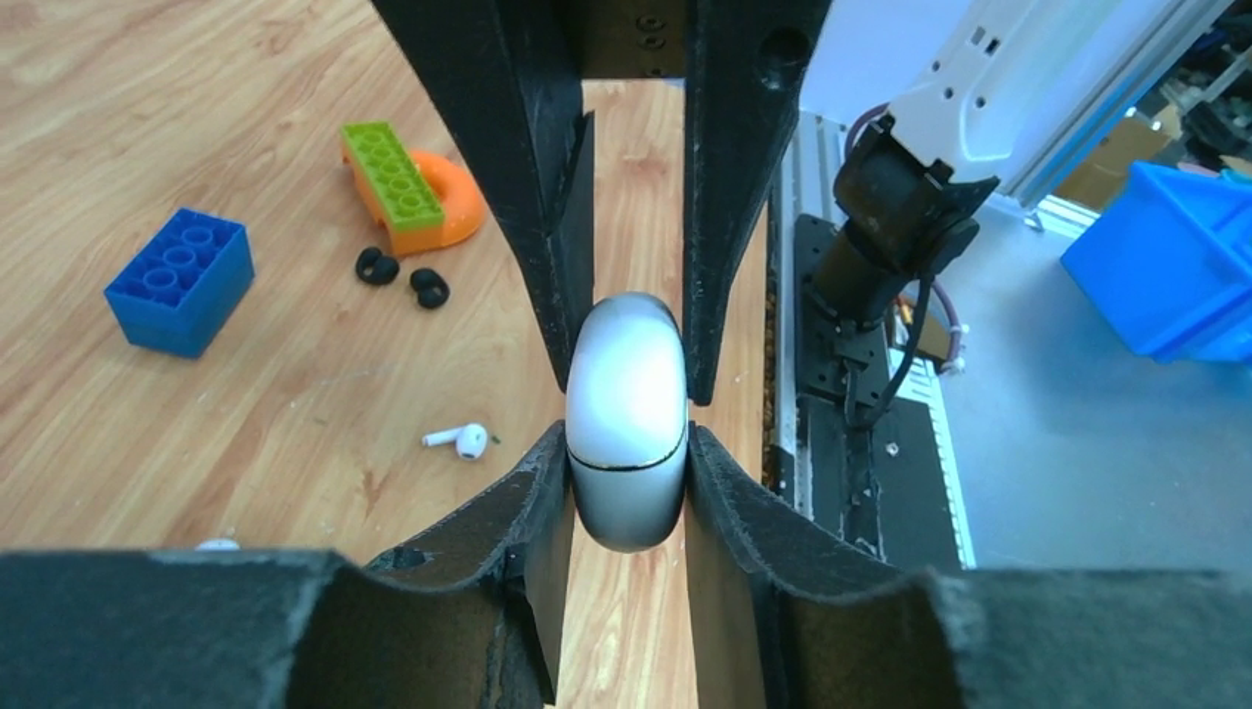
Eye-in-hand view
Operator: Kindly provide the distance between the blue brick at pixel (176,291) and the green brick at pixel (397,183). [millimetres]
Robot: 145 mm
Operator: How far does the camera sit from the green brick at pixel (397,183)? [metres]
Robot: 0.401 m
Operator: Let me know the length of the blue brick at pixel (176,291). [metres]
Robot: 0.077 m
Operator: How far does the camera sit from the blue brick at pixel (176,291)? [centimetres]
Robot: 30.0 cm
